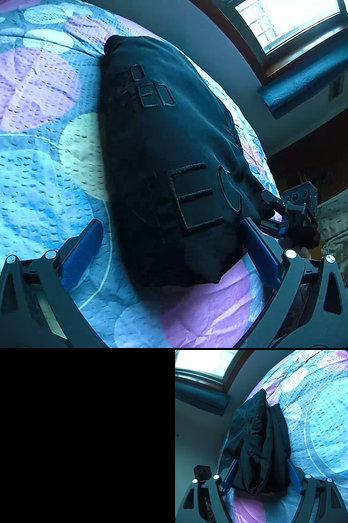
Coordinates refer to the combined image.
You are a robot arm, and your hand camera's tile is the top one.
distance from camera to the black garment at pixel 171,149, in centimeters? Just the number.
11

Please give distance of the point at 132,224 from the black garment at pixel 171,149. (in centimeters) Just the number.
6

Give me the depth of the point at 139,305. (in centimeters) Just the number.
10

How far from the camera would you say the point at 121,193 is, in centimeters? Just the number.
12

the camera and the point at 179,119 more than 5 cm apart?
yes

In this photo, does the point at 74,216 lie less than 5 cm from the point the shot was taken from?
no

